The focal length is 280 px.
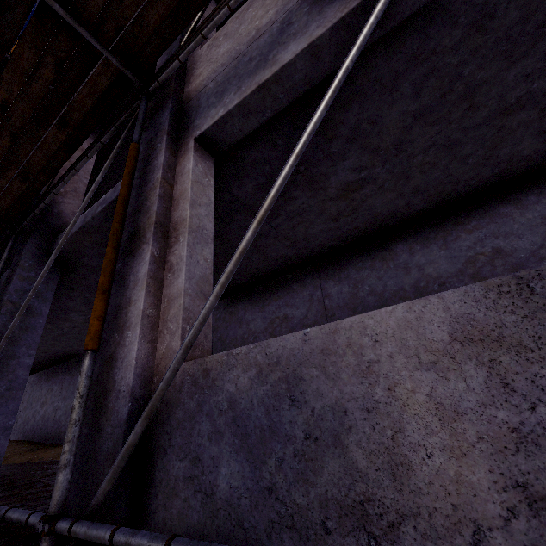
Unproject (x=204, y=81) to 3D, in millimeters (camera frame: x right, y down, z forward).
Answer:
(-785, -2195, 3156)

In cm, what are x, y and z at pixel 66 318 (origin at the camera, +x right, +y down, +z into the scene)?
(-583, 128, 778)

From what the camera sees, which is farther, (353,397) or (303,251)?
(303,251)

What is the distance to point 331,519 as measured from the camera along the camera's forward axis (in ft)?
3.27

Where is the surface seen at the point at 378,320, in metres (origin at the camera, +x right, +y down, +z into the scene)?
(0.44, 0.20, 1.14)

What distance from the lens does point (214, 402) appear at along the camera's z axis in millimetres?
1488

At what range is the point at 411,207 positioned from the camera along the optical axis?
483 cm

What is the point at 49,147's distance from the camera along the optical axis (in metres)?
3.77

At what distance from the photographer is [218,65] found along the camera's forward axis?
3.09m

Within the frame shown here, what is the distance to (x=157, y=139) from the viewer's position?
295 cm

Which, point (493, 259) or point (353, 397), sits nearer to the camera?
point (353, 397)

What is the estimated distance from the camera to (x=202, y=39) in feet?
8.99

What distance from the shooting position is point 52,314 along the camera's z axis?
748 cm

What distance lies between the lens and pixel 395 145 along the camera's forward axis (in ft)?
12.0

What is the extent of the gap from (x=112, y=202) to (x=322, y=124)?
317 centimetres

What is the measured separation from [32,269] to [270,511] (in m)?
5.78

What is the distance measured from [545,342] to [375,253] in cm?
488

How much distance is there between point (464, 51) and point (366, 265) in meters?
3.48

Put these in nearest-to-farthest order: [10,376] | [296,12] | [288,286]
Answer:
1. [296,12]
2. [10,376]
3. [288,286]

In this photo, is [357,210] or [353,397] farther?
[357,210]

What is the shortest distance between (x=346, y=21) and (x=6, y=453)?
14.6 meters

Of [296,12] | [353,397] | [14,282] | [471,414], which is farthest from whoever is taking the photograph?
[14,282]

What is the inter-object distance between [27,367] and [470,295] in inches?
233
